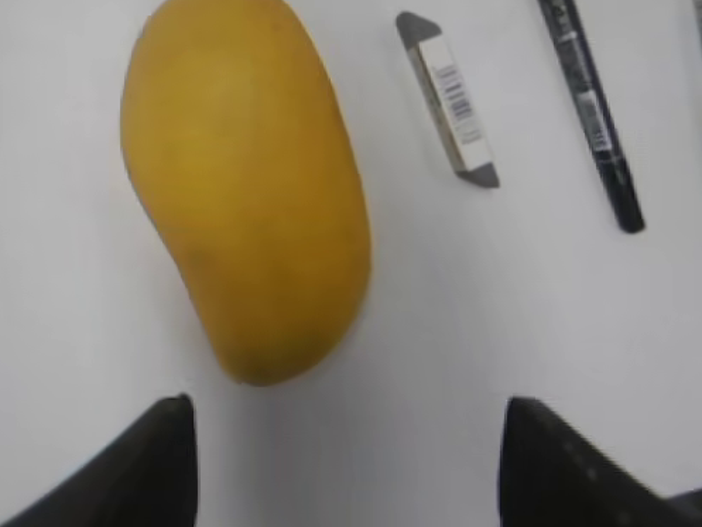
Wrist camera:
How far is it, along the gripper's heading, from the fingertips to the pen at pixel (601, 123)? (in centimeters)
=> Approximately 14.6 cm
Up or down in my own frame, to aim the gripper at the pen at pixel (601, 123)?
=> Up
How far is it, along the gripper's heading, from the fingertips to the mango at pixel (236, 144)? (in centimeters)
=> Approximately 8.1 cm
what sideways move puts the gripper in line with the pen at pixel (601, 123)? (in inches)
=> Right by 3.5 in
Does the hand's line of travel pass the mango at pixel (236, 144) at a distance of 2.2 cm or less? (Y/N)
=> N
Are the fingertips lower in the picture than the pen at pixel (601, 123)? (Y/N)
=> Y
